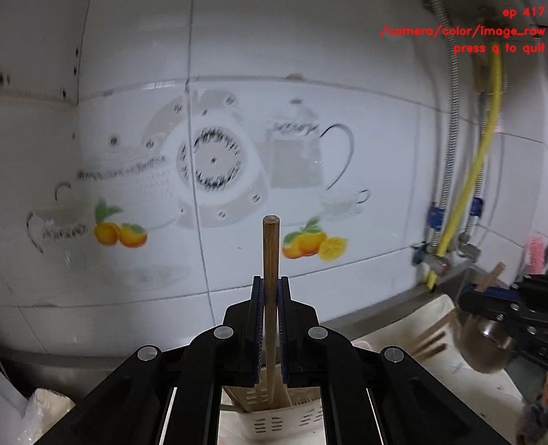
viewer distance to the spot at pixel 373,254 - 14.8 inches
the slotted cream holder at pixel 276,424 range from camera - 9.5 inches
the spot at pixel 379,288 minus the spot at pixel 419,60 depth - 5.3 inches
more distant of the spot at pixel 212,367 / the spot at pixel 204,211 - the spot at pixel 204,211
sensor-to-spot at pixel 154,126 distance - 8.5 inches
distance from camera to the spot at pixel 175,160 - 9.2 inches
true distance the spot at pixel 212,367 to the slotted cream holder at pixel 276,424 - 11.1 inches
